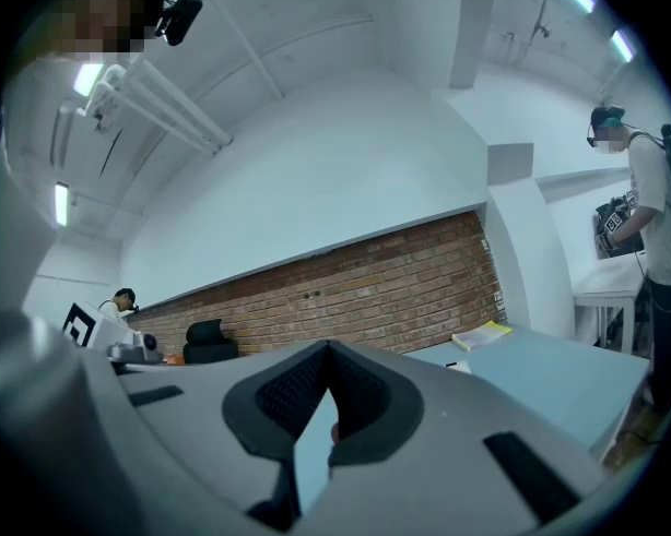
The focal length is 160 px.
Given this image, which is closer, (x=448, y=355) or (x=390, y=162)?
(x=448, y=355)

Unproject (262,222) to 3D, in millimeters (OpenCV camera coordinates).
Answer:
(-467, -294, 981)

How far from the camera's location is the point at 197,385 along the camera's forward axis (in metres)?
0.04

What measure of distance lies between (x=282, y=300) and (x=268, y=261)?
283 millimetres

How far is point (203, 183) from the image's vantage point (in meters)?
1.23

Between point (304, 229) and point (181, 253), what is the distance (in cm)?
127.7

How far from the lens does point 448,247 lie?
83.9 cm

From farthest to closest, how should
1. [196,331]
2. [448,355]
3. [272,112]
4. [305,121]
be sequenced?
[272,112]
[305,121]
[196,331]
[448,355]

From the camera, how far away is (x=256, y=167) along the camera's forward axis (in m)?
1.07

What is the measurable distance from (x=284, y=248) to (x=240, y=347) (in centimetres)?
86.0

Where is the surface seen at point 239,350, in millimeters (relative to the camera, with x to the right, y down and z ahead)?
(-728, 647, 1089)

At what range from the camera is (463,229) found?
82.3 cm

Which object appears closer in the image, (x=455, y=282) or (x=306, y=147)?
(x=455, y=282)

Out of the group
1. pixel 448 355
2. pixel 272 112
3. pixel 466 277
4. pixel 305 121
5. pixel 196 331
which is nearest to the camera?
pixel 448 355

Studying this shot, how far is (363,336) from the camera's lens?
0.90 meters

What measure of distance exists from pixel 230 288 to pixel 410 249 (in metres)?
1.32

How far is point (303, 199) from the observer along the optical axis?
3.050 feet

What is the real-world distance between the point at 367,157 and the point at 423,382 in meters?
1.09

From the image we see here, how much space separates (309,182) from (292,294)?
0.71m

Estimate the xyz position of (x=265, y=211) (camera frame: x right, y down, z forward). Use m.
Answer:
(-0.459, -0.370, 0.987)

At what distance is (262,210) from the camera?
99.4cm

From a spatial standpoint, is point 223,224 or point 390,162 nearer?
point 390,162

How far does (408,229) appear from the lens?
35.69 inches
